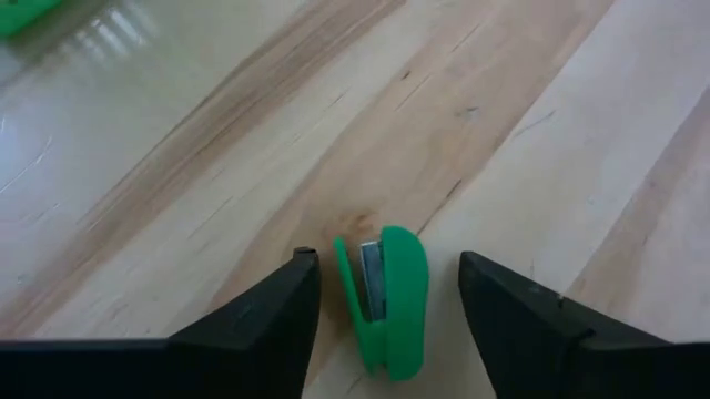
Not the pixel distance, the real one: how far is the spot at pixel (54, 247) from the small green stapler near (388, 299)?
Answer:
The distance separating the spot at pixel (54, 247) and the small green stapler near (388, 299) is roughly 10.8 centimetres.
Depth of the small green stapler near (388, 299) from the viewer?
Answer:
Seen from the camera, the small green stapler near (388, 299) lies at a depth of 10.1 centimetres.
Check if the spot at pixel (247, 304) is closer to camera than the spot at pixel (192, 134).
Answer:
yes
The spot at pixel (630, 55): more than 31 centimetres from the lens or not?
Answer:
no
